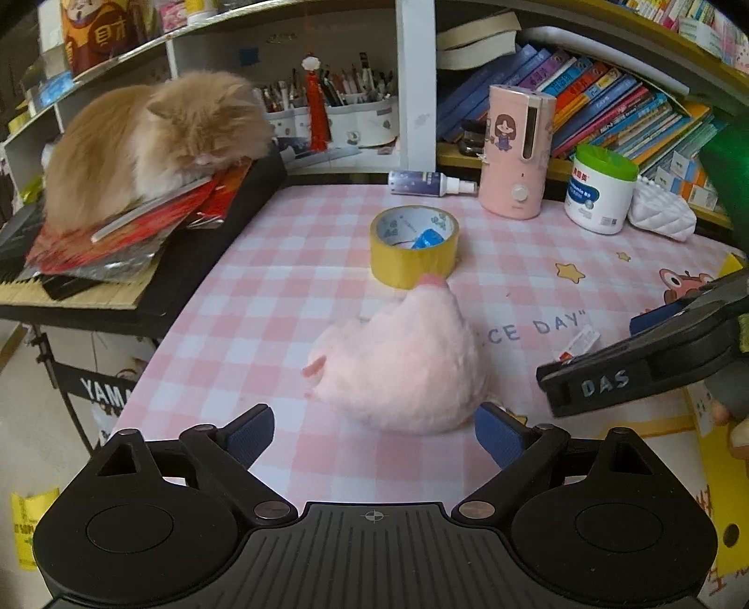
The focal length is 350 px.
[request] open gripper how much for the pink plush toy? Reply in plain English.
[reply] The breadth of the pink plush toy is about 0.087 m.
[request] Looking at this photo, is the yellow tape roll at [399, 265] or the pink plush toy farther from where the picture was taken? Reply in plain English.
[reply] Out of the yellow tape roll at [399, 265] and the pink plush toy, the one further from the camera is the yellow tape roll.
